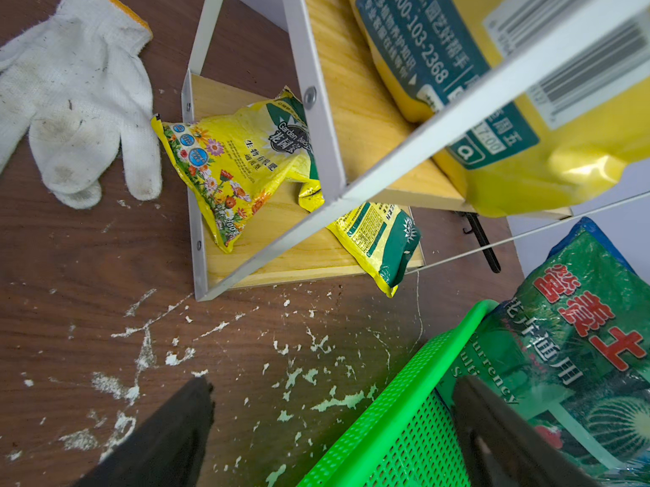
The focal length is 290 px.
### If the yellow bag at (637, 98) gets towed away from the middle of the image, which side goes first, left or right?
right

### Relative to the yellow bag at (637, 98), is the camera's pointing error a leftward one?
yes

